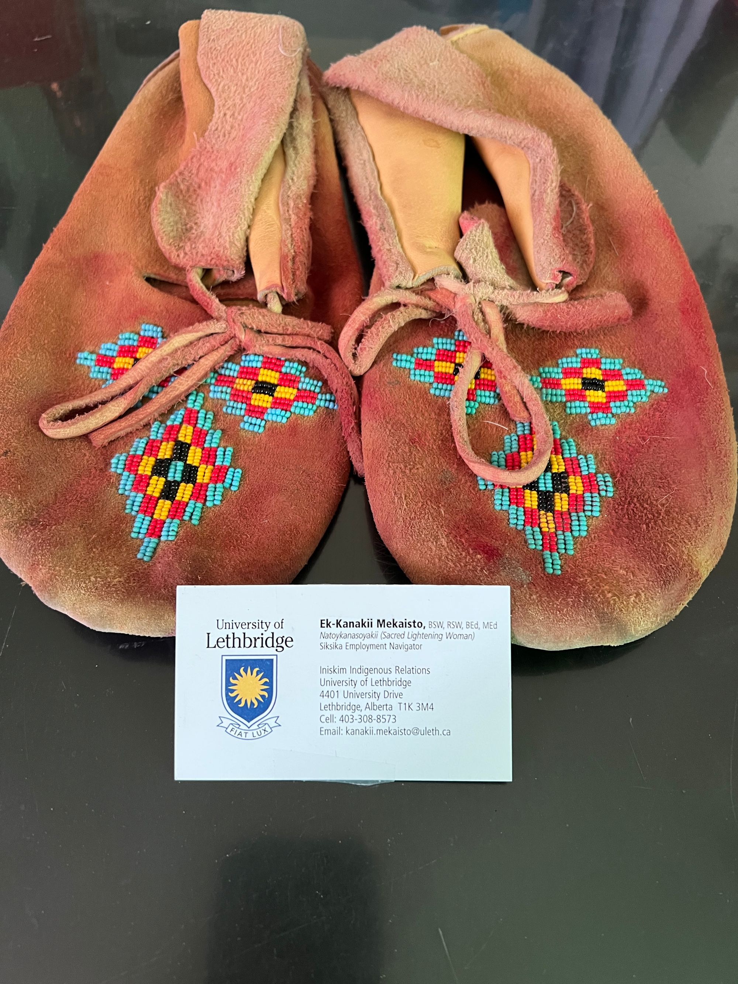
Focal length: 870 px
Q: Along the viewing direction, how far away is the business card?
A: 23.1 cm.
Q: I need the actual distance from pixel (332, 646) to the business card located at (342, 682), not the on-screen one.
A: 1.0 cm.
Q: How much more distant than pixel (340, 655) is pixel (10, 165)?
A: 11.0 cm.
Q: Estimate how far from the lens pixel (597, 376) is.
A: 26.1 cm.
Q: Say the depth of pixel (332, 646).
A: 23.1 cm.
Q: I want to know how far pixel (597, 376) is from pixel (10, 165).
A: 24.3 cm.
